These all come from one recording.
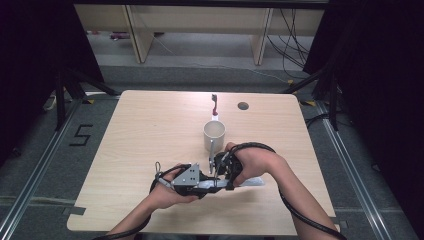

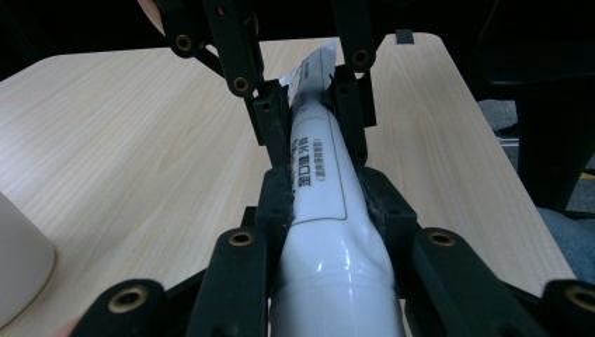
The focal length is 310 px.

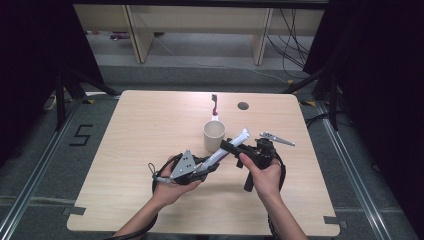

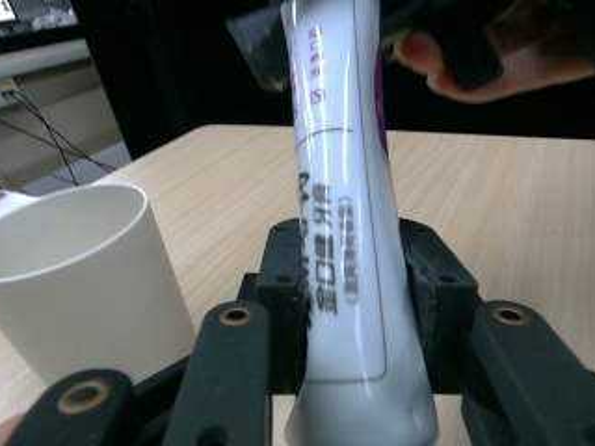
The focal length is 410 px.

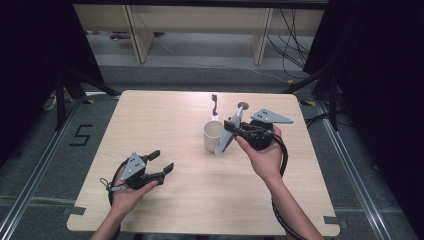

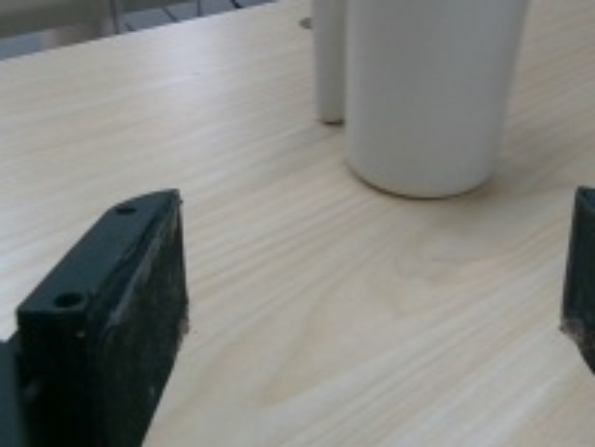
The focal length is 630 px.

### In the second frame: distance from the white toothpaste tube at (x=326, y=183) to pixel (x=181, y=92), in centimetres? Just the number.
30.4

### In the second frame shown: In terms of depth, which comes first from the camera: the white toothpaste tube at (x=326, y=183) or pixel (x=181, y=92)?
white toothpaste tube at (x=326, y=183)

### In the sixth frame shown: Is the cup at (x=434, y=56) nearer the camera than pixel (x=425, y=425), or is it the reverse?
pixel (x=425, y=425)

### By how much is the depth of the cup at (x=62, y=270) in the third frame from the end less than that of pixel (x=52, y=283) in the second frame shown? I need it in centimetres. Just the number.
2.7

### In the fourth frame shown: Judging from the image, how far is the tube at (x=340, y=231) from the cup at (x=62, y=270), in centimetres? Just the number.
11.6

